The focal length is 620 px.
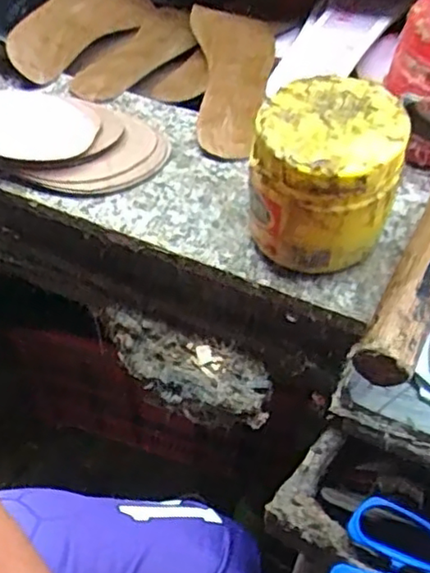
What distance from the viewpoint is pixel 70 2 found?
658 millimetres

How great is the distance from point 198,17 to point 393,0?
195 mm

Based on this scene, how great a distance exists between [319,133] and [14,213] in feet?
0.921

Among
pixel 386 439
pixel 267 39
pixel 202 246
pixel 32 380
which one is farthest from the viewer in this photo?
pixel 32 380

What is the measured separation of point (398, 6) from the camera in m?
0.696

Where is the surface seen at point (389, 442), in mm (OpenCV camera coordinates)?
(117, 106, 422)

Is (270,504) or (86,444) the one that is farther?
(86,444)

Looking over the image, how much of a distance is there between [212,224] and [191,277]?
4.5 centimetres

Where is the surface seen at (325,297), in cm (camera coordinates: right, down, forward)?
(7.7, 1.0, 45.2)

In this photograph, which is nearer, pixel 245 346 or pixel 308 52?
pixel 245 346

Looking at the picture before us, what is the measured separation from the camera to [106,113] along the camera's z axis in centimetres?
56.8

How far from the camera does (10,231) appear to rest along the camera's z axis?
1.869ft

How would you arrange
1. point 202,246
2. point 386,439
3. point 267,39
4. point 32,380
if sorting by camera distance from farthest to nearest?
point 32,380 → point 267,39 → point 202,246 → point 386,439

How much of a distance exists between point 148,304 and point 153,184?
9.8cm

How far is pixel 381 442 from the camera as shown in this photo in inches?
16.75

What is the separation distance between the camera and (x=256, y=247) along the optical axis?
474 mm

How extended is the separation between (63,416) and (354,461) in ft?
2.177

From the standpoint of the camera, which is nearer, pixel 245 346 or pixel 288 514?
pixel 288 514

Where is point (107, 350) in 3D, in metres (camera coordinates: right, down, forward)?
(-0.147, 0.088, 0.837)

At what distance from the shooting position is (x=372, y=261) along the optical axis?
1.550 ft

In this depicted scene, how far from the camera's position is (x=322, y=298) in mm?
452

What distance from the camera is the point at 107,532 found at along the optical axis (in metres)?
0.487

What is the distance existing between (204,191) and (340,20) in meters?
0.234
